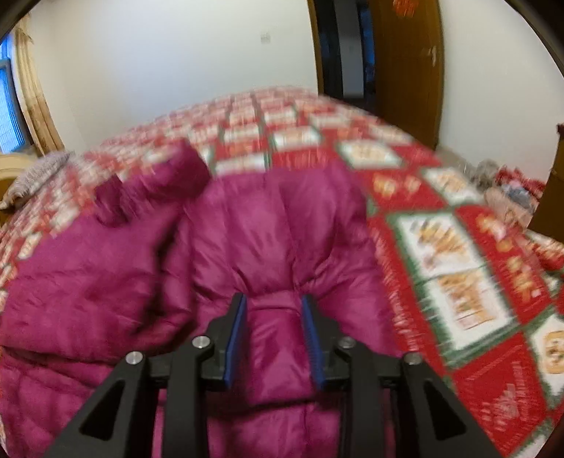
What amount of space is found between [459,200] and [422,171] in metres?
0.072

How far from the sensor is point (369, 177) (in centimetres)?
25.8

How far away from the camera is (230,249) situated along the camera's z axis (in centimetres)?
15.3

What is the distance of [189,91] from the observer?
5.168 ft

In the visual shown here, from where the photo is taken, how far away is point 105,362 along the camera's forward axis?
0.310 ft

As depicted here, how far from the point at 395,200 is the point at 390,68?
2360 mm

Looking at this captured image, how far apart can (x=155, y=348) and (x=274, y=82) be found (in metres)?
2.115

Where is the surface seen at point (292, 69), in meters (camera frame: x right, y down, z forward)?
(0.113, -1.437, 1.657)

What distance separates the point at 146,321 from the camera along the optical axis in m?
0.120

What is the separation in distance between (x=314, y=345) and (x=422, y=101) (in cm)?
220.4

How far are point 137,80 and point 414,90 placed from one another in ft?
7.997

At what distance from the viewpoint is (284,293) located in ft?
0.461

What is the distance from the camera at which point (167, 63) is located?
135.1cm

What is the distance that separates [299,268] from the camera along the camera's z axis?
14.9 cm

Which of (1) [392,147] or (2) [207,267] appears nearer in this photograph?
(2) [207,267]

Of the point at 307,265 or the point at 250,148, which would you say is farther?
the point at 250,148

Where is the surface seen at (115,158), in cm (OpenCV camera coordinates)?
(-50.5, -22.8, 53.4)

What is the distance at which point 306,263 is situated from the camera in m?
0.148

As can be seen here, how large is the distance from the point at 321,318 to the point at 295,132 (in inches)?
15.04

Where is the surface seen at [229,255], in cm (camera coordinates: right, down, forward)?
(-3.5, 1.8, 14.9)

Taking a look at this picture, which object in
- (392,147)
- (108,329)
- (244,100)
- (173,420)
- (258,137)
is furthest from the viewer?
(244,100)

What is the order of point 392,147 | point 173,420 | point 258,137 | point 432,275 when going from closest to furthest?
point 173,420 → point 432,275 → point 392,147 → point 258,137

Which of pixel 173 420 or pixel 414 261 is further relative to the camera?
pixel 414 261
